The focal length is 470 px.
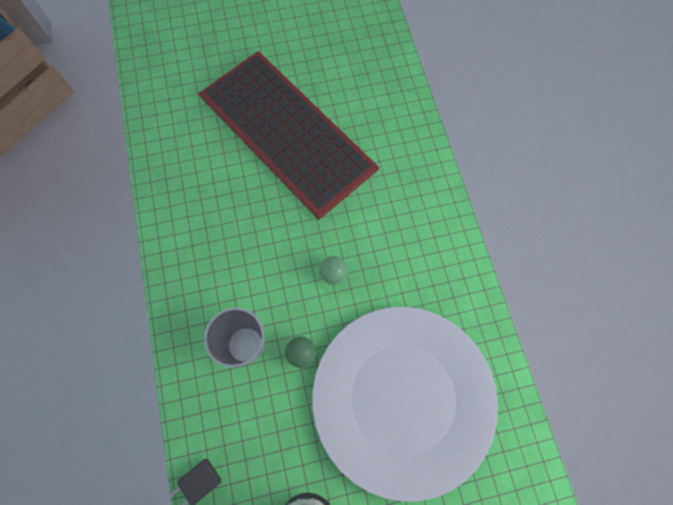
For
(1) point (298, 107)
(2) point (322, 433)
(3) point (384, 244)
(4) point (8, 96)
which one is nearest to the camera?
(2) point (322, 433)

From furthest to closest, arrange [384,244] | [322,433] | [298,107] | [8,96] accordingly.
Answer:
1. [8,96]
2. [298,107]
3. [384,244]
4. [322,433]

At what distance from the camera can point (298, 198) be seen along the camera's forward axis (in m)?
0.741

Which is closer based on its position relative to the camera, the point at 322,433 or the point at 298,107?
the point at 322,433

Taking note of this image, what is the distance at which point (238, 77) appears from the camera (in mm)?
794

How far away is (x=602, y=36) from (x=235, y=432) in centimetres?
220.8

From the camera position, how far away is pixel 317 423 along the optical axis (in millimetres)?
631

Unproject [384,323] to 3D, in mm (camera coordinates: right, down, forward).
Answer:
(68, 101, 677)

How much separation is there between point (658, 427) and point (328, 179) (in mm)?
1504

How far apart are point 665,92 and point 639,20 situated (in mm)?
364

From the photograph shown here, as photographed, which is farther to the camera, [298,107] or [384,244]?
[298,107]

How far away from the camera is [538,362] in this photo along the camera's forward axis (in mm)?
1609

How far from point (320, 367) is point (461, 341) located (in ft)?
0.660

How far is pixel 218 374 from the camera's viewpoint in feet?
2.183

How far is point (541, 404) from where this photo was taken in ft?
2.162

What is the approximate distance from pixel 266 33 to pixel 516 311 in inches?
49.68

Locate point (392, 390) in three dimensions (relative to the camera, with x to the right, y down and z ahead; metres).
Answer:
(0.078, 0.192, 0.658)

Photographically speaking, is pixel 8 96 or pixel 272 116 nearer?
pixel 272 116

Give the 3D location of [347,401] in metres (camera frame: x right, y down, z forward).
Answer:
(0.015, 0.204, 0.651)

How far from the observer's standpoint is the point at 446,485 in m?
0.612

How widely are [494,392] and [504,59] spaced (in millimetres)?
1735

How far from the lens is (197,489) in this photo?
1.982 ft

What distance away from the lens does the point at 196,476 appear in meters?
0.609
